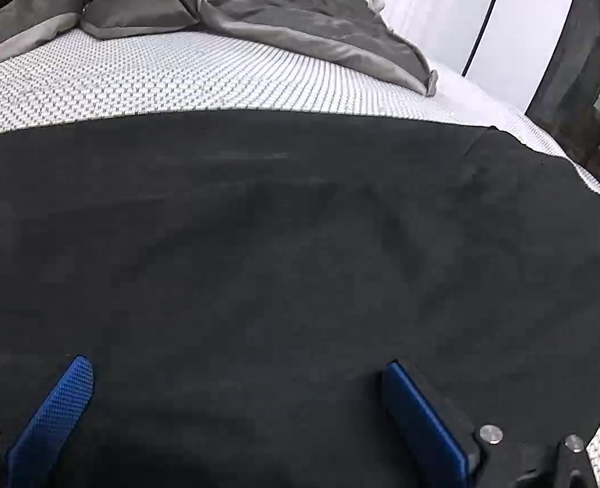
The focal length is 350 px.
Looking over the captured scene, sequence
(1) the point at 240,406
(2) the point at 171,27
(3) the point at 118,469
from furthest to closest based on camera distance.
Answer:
(2) the point at 171,27, (1) the point at 240,406, (3) the point at 118,469

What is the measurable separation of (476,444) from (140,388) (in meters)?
0.123

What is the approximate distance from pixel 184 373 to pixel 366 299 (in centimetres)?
9.9

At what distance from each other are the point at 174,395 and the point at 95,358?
0.126 ft

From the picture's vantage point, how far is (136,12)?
49.8 cm

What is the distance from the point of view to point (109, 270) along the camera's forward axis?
0.497 ft

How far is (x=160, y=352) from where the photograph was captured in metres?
0.134

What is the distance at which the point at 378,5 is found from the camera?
1331mm

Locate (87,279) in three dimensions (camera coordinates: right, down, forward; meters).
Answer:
(-0.101, 0.016, 0.145)

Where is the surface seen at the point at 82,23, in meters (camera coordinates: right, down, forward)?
(-0.385, -0.432, 0.469)

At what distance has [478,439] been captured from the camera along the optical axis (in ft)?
0.267

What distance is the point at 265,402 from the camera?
0.131m

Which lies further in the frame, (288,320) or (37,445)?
(288,320)

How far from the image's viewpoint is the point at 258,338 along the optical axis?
15.2cm

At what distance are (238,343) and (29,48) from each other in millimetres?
622

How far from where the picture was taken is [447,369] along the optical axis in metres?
0.160

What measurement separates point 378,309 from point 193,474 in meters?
0.119

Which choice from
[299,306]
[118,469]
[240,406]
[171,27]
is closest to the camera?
[118,469]

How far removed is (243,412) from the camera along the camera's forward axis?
12.6 centimetres

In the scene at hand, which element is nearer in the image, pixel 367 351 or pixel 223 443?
pixel 223 443

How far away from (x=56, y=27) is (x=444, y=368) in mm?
735

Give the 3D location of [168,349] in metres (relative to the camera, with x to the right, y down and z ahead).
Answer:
(-0.055, 0.045, 0.136)

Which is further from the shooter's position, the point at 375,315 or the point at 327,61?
the point at 327,61
